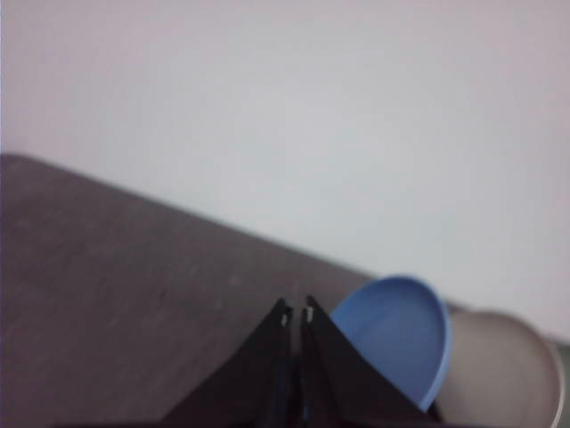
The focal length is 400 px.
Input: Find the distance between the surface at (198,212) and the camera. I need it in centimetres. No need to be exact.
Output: 81 centimetres
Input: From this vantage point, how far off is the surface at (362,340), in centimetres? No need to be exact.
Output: 48 centimetres
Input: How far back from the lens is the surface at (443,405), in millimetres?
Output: 484 millimetres
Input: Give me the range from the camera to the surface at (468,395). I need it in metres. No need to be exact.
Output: 0.47 metres
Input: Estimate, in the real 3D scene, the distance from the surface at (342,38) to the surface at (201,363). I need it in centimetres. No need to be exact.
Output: 54 centimetres
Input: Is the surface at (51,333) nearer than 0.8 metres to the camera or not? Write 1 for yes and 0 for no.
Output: 1
